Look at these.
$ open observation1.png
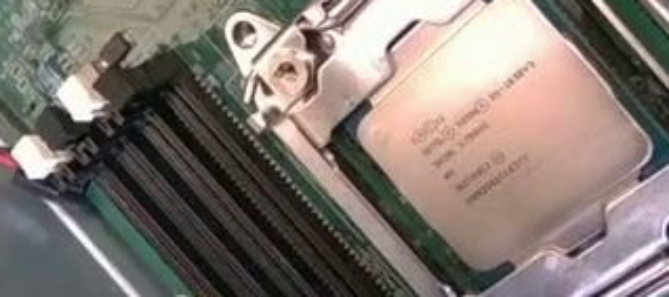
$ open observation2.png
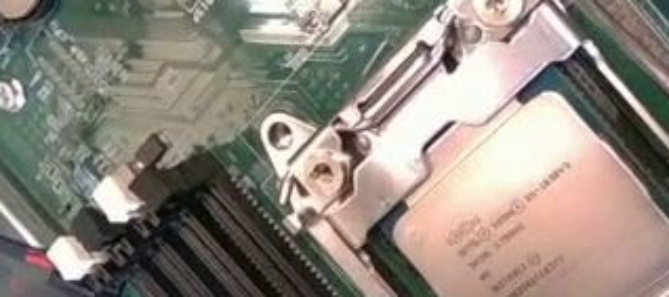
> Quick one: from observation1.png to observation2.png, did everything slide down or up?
down
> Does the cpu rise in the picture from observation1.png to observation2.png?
no
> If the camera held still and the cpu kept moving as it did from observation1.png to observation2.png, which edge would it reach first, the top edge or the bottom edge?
the bottom edge
